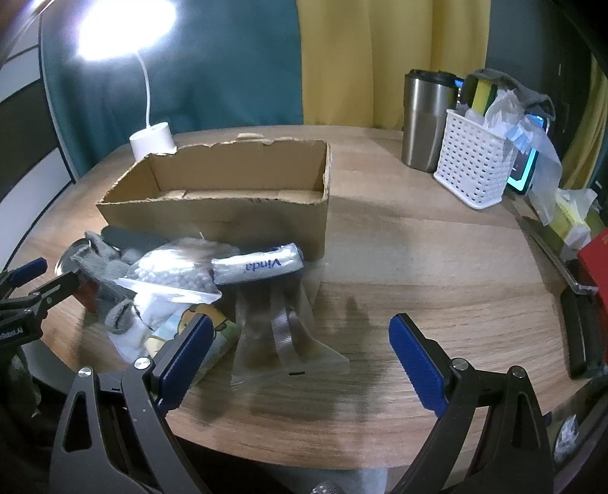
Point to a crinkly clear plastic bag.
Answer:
(289, 330)

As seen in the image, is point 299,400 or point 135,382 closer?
point 135,382

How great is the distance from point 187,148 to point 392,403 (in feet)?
1.131

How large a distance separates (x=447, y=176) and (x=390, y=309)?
24.2 centimetres

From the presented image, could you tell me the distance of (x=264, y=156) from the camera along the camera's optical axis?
0.857ft

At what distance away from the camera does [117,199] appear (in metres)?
0.218

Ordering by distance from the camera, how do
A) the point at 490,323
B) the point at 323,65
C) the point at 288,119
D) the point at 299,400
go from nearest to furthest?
the point at 299,400, the point at 490,323, the point at 323,65, the point at 288,119

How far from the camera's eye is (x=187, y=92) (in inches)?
17.22

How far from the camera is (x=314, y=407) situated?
127mm

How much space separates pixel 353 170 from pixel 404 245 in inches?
6.42

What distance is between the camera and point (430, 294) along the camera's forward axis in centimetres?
18.2

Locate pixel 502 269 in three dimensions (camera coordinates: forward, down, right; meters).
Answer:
(0.192, 0.025, 0.225)

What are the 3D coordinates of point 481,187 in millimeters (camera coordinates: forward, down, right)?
(237, -80, 238)

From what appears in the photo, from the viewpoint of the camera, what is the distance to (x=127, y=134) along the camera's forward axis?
0.517 m

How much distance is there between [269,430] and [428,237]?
235 millimetres

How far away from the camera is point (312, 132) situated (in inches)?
18.31

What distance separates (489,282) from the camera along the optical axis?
0.184 m
